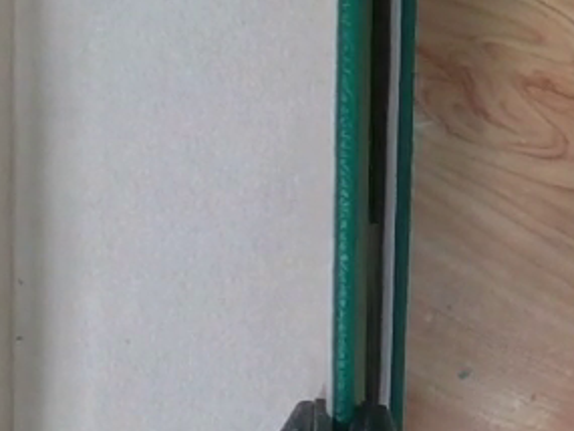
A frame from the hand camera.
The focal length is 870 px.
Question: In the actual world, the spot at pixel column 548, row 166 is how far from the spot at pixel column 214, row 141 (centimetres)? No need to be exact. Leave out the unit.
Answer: 11

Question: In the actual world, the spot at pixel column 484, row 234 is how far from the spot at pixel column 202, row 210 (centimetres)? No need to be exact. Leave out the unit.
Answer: 10

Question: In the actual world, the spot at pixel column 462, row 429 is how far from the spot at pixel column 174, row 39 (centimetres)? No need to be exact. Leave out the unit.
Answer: 13

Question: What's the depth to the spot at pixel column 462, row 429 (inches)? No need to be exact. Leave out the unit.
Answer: 9

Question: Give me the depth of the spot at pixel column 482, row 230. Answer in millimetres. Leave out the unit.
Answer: 231

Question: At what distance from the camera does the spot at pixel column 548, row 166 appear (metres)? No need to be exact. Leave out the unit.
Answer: 0.23

